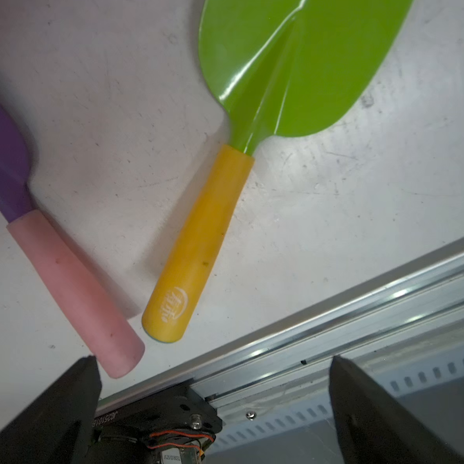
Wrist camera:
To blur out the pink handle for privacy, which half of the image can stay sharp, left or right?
Right
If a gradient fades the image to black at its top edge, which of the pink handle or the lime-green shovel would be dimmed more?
The lime-green shovel
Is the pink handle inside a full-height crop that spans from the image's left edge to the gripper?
Yes
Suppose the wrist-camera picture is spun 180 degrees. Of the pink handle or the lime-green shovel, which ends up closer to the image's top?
The pink handle
